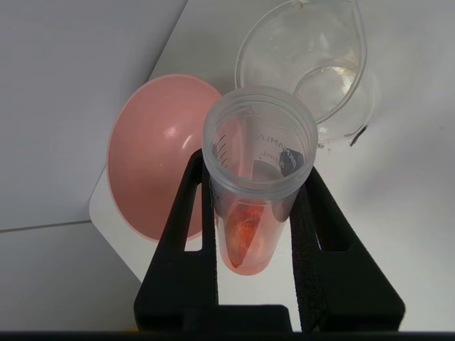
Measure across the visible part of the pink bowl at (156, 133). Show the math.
True size ≈ 14.5 cm
Opposite edges: (121, 215), (184, 74)
Apparent size = √((184 − 121)² + (215 − 74)²) = 154 px
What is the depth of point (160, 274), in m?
0.073
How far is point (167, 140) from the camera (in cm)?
33.6
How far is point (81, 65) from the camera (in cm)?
31.2
